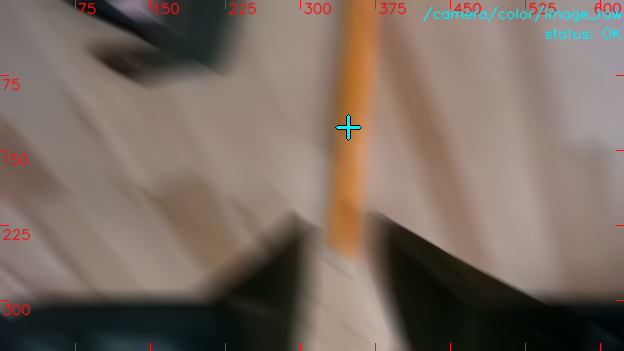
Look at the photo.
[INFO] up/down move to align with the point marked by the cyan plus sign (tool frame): Up: 28 millimetres.
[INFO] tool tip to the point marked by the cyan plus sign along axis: 35 millimetres.
